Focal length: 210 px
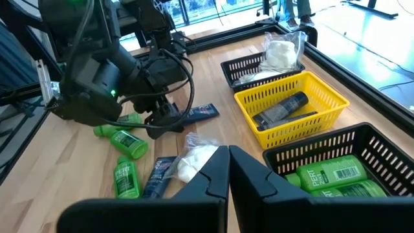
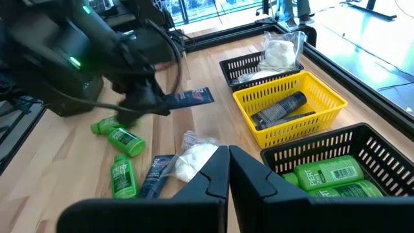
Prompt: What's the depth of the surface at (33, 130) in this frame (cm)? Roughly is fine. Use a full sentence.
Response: Looking through the camera, the surface at (33, 130) is about 52cm away.

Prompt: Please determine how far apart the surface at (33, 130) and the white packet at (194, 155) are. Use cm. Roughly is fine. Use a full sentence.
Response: The distance from the surface at (33, 130) to the white packet at (194, 155) is 46cm.

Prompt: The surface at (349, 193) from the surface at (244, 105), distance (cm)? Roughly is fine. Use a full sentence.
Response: The vector from the surface at (349, 193) to the surface at (244, 105) has a length of 21cm.

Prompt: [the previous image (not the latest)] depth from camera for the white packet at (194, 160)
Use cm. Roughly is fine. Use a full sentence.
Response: From the lens, the white packet at (194, 160) is about 32cm away.

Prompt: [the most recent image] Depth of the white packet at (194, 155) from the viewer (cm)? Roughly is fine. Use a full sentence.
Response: Seen from the camera, the white packet at (194, 155) lies at a depth of 33cm.

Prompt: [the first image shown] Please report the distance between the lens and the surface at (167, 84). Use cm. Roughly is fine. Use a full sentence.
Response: Looking through the camera, the surface at (167, 84) is about 35cm away.

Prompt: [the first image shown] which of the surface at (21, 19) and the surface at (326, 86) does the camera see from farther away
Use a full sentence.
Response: Checking the surface at (21, 19) against the surface at (326, 86), the farther from the camera turns out to be the surface at (21, 19).

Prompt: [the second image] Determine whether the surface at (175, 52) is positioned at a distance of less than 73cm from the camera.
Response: Yes

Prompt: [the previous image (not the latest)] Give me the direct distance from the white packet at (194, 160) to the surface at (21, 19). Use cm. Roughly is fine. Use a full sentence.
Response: In the real scene, the white packet at (194, 160) and the surface at (21, 19) are separated by 62cm, point to point.

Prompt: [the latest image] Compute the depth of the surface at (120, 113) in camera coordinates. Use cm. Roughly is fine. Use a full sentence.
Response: From the lens, the surface at (120, 113) is about 27cm away.

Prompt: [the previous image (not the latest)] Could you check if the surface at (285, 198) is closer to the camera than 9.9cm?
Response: Yes

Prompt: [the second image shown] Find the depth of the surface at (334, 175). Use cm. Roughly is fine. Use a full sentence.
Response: The surface at (334, 175) appears at a camera distance of 26cm.

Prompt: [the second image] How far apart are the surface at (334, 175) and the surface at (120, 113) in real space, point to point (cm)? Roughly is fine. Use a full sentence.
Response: From the surface at (334, 175) to the surface at (120, 113) it is 28cm.

